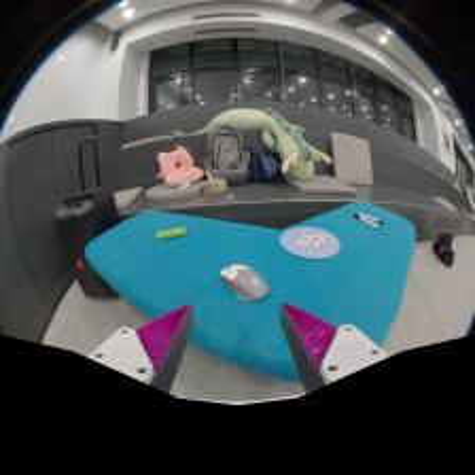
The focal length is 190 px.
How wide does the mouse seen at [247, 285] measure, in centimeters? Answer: 6.6 centimeters
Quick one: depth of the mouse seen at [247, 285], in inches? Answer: 15.0 inches
